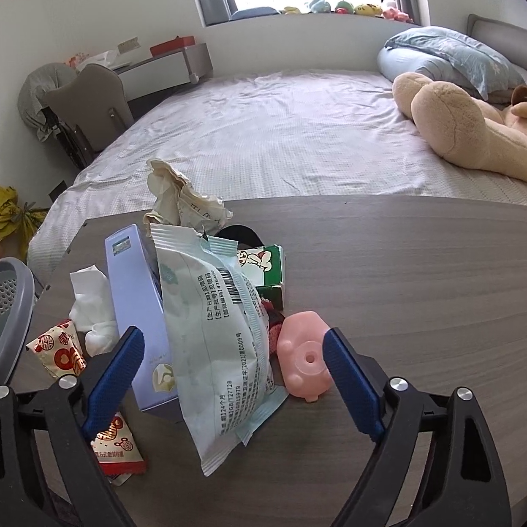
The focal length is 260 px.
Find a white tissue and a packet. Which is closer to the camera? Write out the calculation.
White tissue: pixel (91, 314), depth ≈ 18.0 cm
Packet: pixel (213, 310), depth ≈ 10.3 cm
Comparison: 10.3 < 18.0
Closer: packet
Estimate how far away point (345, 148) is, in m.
0.489
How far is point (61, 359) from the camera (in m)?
0.145
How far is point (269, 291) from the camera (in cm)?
16.0
